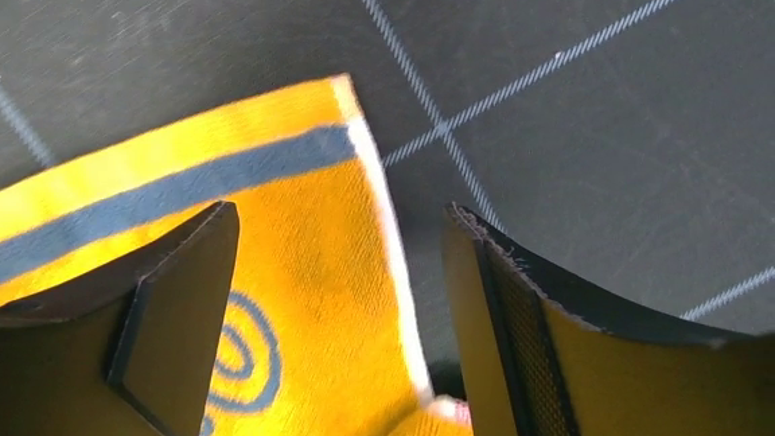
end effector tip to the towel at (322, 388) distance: 7 cm.
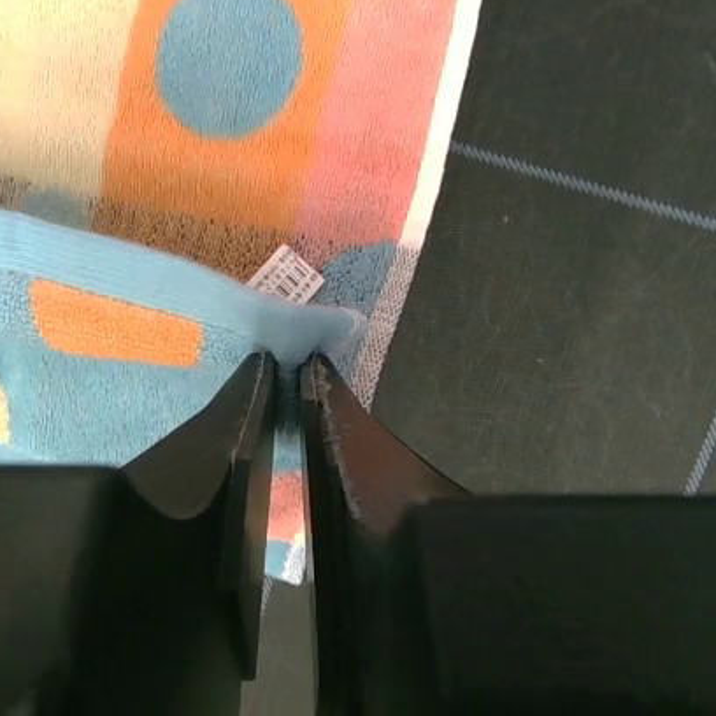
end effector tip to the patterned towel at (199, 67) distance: 10 cm.
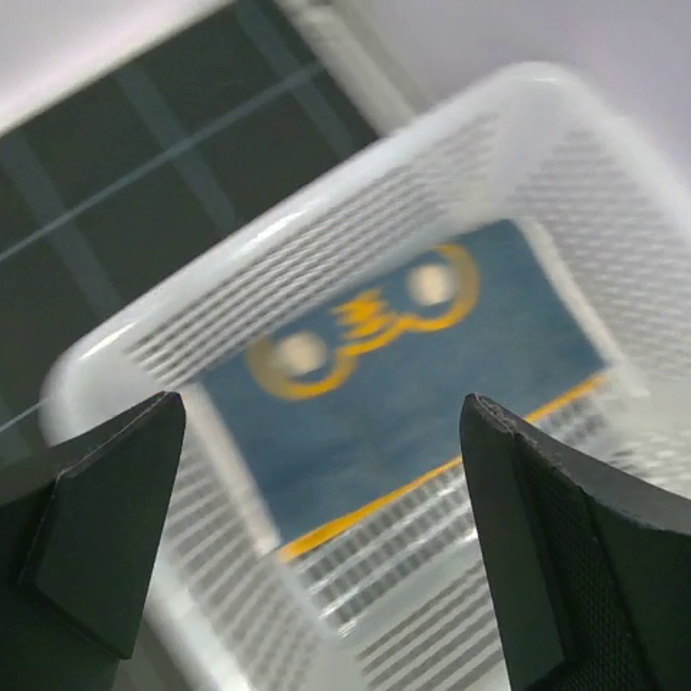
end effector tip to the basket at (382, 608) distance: 27 cm.
